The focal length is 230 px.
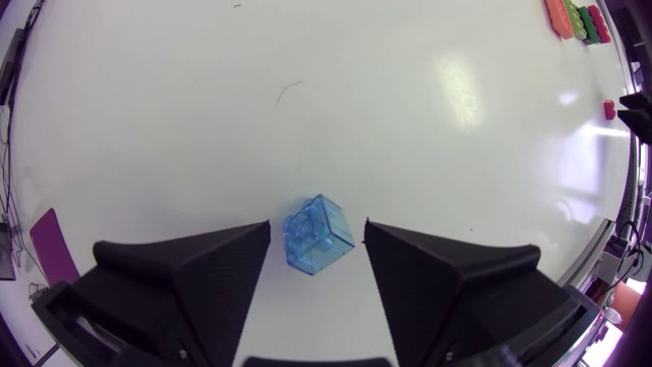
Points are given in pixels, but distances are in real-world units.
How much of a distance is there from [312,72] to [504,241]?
0.211 meters

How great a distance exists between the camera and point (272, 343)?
15.6 cm

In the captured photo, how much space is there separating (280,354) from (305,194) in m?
0.156

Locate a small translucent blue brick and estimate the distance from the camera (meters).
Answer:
(318,237), 0.121 meters

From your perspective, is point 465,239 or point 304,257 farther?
point 465,239

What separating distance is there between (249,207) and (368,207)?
0.250ft

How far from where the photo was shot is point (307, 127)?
0.453 feet

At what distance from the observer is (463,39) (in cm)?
13.0

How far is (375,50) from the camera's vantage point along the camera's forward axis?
13.3 centimetres

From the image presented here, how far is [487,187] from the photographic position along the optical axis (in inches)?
5.57

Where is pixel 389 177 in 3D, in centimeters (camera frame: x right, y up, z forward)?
(4.7, -0.8, 14.1)

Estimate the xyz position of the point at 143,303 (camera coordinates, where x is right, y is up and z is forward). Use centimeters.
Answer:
(-4.7, -3.8, 4.2)

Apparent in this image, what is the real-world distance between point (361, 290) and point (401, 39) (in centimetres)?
17.8

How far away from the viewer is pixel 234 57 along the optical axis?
0.134m

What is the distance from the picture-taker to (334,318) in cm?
15.2

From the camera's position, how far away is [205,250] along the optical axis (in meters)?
0.064
